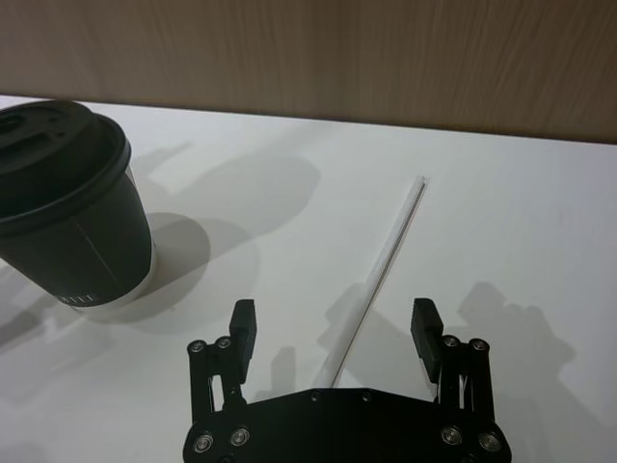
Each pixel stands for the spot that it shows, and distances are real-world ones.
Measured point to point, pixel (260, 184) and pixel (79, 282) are 15.5 centimetres apart.
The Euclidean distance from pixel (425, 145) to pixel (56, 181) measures 28.6 centimetres.
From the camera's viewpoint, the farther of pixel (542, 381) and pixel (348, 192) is pixel (348, 192).
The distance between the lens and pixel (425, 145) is 34.4 centimetres.
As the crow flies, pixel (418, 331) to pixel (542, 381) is 9.3 centimetres.
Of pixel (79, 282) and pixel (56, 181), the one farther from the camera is pixel (79, 282).
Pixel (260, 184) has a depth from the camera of 31.6 centimetres.
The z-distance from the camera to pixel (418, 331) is 16.2 centimetres.
